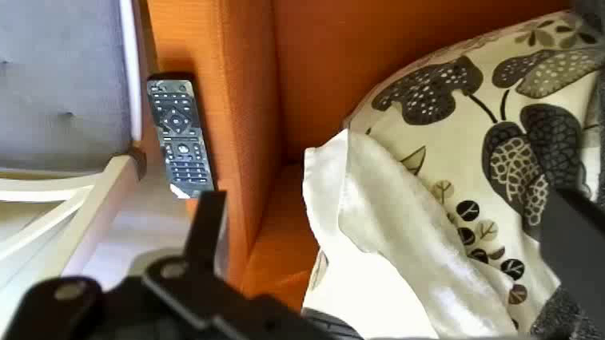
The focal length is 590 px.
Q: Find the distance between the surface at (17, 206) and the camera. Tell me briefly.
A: Roughly 98.1 centimetres.
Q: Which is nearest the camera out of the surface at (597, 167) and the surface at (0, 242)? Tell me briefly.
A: The surface at (597, 167) is closer to the camera.
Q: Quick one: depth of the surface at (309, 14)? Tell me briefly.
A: 77.9 centimetres or so.
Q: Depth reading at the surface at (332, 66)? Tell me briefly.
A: Around 81.4 centimetres.
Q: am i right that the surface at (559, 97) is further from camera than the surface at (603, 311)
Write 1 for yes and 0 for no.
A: 1
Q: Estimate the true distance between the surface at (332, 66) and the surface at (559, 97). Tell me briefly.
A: That's roughly 33.1 centimetres.
